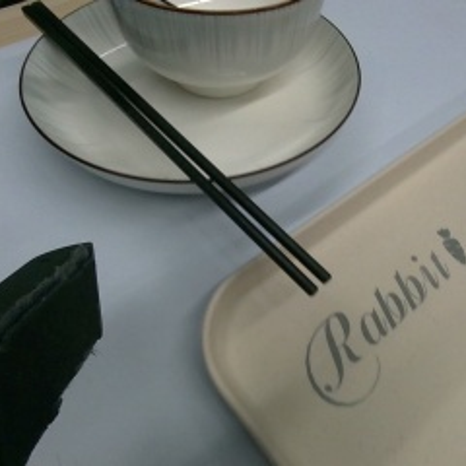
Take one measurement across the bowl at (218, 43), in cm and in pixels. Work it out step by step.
Actual size ≈ 8.6 cm
Edge pixels: (131, 48), (301, 48)
Size in pixels = 301 - 131 = 170 px
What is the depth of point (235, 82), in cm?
21.5
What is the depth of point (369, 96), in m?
0.271
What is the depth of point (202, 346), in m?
0.162
